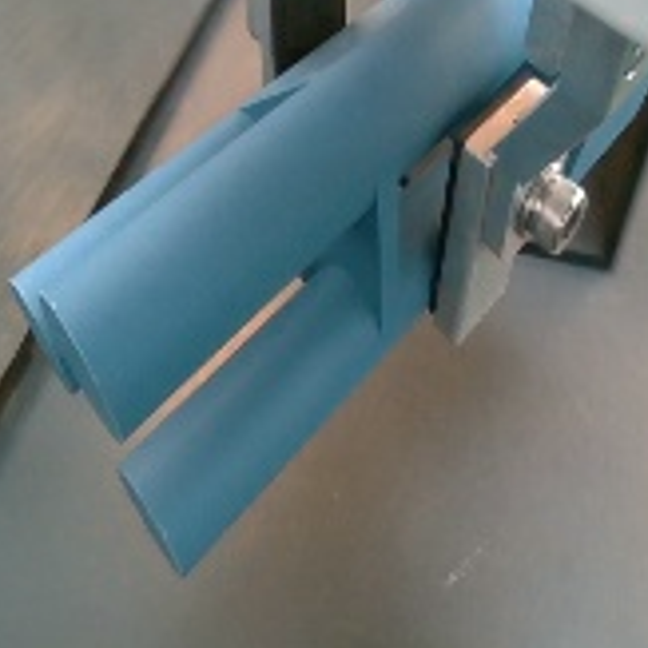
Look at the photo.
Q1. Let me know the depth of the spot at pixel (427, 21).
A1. Approx. 122 mm.

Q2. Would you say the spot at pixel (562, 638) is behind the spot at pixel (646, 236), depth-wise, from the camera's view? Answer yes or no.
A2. No.

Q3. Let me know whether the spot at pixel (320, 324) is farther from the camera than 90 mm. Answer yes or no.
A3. Yes.

